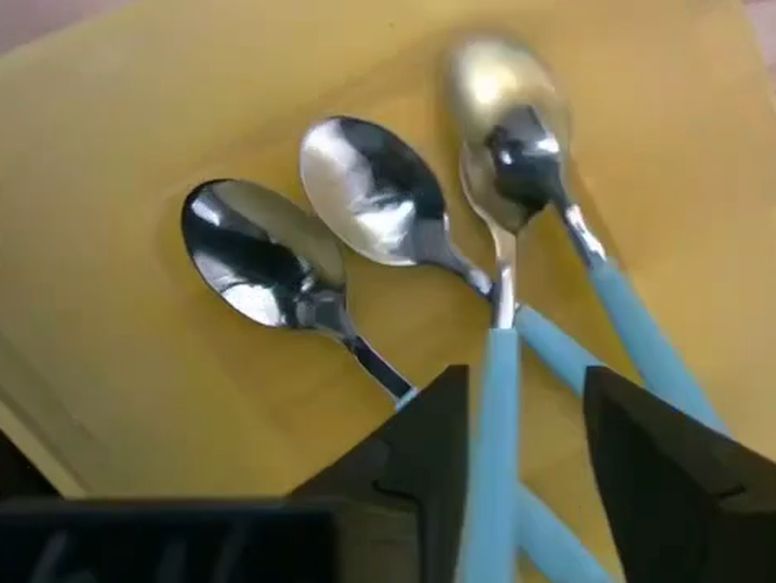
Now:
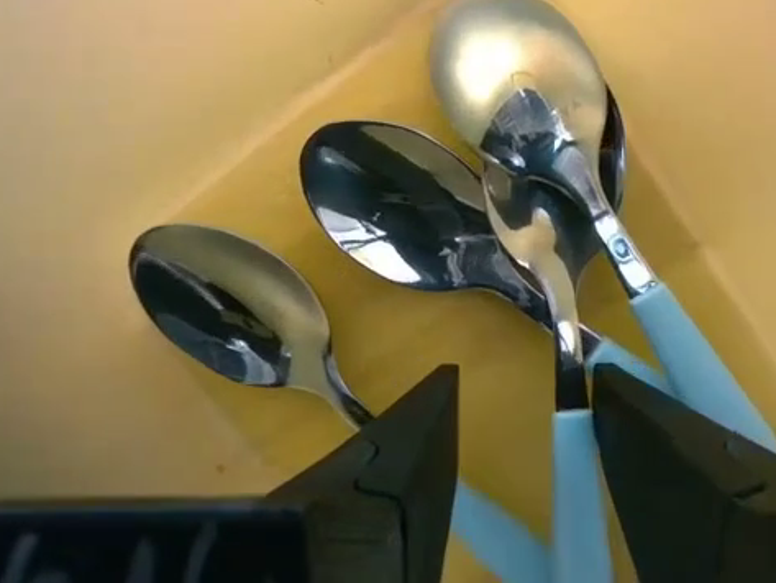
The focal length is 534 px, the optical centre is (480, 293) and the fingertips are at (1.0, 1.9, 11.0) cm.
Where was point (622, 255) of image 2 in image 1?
[585, 237]
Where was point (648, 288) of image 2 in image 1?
[604, 270]
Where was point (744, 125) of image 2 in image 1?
[664, 171]
